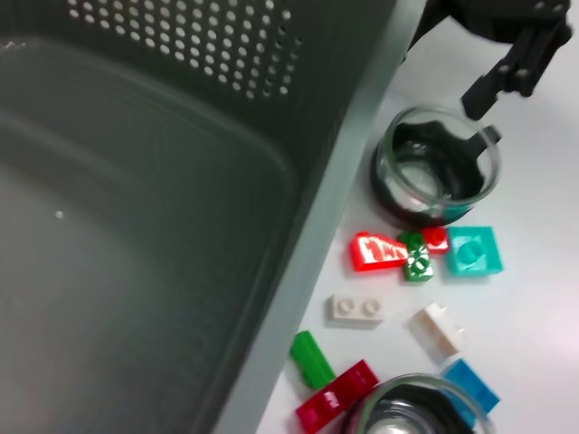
Depth of the white block at (355, 307) from the viewer? (Unit: cm) Digits only. -> 32.9
Depth estimate for point (563, 108), please. (Unit: cm) Digits only. -> 44.2
Say the depth of point (42, 204). (Unit: cm) Digits only. -> 32.9
depth from camera for point (66, 410)
(Unit: cm) Digits only. -> 28.7
